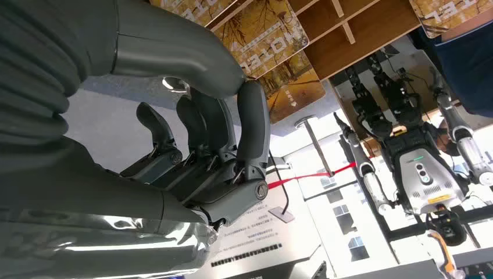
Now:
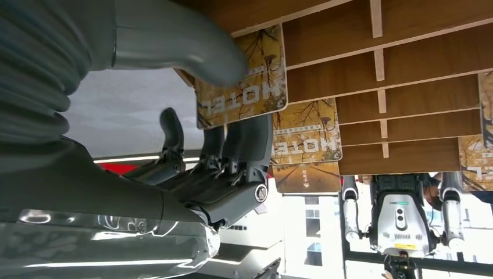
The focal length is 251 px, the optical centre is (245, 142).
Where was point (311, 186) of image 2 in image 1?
[298, 103]
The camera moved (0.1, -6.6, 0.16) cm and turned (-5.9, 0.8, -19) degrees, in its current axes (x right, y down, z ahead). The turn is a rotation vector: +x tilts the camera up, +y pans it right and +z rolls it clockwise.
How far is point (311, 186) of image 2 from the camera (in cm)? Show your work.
Same point in image 1: (298, 103)
Lens distortion: small
With the camera's turn undone = (298, 103) rotated by (5.9, -0.8, 19) degrees = (310, 96)
Disparity in y = 96 − 186 = -90 px
Pixels from centre = 96 − 142 = -46 px
Depth = (focal length × move down − pixels from centre × move ahead) / disparity = (251 × (-6.6) − (-46) × 0.16) / (-90) = (-1656.6 − (-7.36)) / (-90) = -1649.24 / (-90) = 18.3 cm
